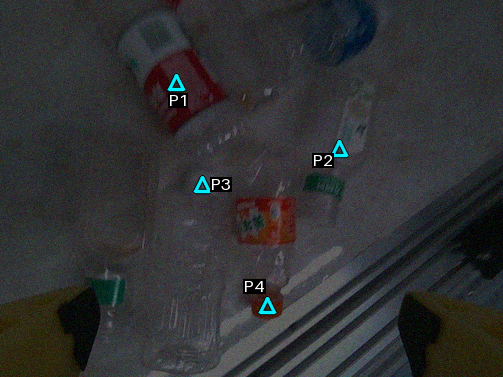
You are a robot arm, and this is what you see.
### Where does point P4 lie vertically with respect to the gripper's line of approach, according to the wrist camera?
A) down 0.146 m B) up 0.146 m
A)

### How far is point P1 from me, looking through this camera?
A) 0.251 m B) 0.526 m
A)

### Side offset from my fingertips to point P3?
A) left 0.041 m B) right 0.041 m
A)

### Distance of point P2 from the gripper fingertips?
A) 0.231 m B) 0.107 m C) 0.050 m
A)

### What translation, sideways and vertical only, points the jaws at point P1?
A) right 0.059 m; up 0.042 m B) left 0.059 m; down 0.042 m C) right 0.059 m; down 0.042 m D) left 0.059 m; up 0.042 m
D)

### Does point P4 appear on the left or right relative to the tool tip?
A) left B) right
B)

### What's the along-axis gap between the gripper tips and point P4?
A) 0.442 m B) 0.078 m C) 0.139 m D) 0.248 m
C)

